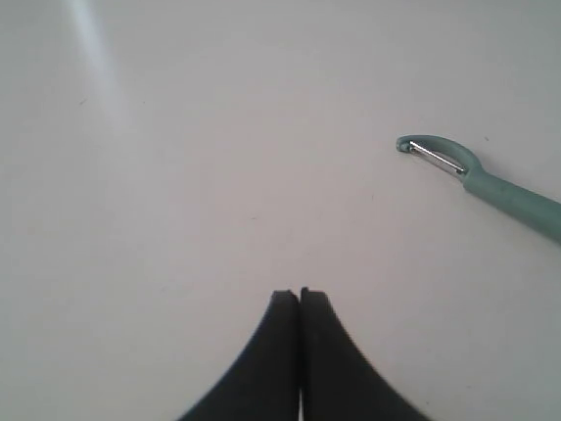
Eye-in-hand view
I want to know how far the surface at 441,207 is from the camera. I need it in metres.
Approx. 0.334 metres.
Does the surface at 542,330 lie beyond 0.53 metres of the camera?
No.
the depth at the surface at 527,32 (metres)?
Approx. 0.538 metres.
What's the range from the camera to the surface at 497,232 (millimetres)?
Approx. 314 millimetres.
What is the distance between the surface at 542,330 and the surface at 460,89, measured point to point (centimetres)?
Approx. 26.6 centimetres.
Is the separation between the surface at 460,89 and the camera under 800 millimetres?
Yes.
